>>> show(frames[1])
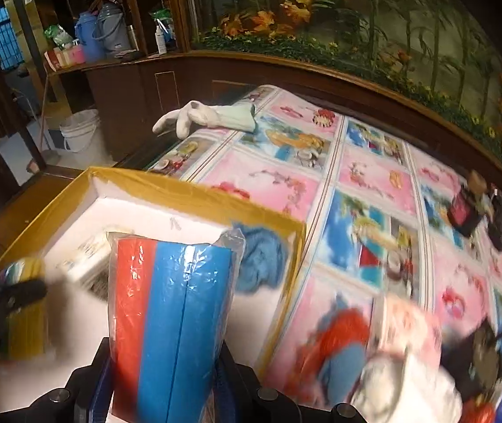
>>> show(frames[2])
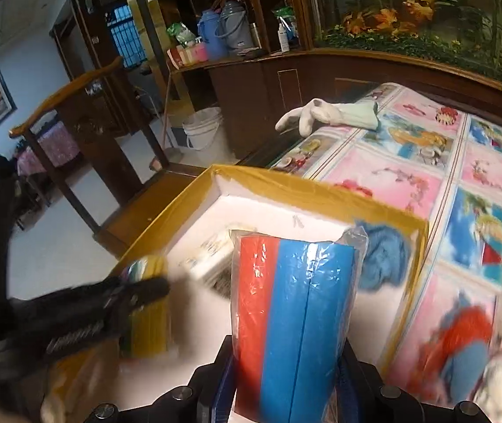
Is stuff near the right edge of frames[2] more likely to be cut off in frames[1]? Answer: no
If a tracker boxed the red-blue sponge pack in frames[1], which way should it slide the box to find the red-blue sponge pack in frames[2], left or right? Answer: right
